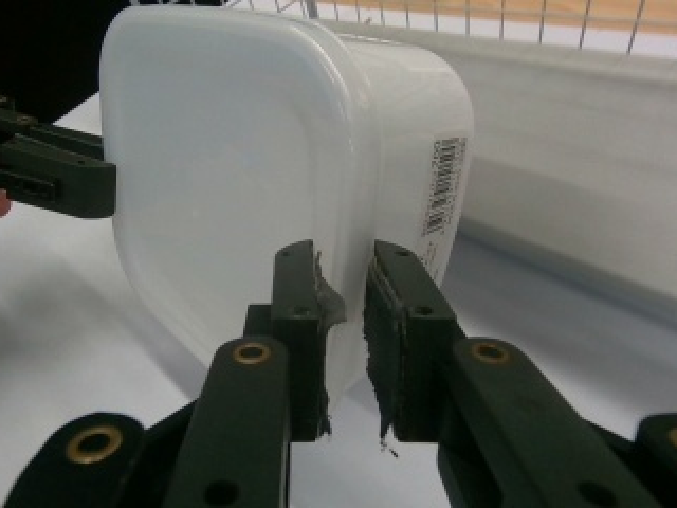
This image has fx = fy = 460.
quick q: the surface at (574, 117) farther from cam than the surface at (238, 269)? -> Yes.
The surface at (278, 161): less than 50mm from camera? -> No.
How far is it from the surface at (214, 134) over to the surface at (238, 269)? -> 47mm.
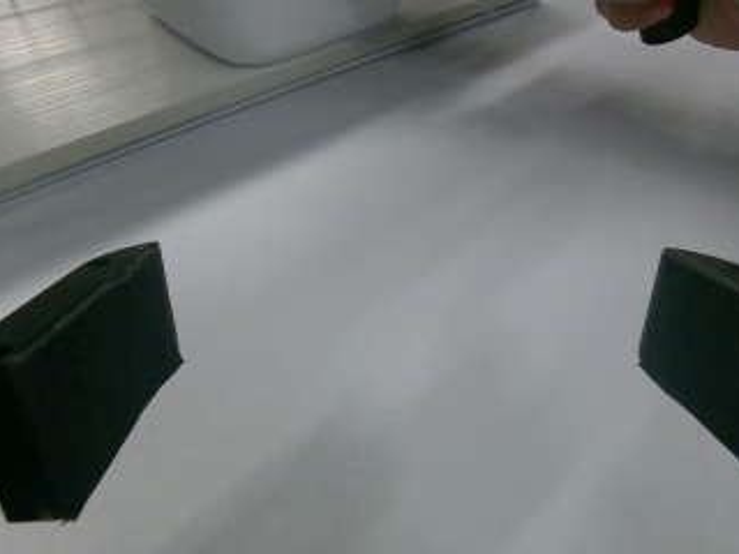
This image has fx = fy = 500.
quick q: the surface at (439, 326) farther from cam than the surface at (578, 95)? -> No.
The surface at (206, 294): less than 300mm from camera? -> Yes.
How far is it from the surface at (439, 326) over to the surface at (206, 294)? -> 79mm.
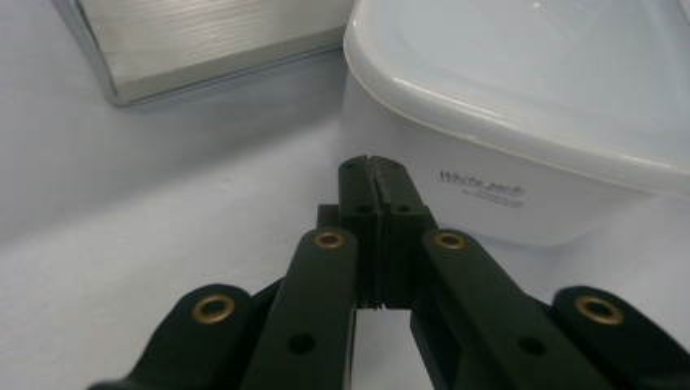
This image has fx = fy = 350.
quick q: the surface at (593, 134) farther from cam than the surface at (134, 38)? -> No.
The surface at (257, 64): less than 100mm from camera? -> No.
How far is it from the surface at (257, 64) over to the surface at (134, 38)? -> 53mm.
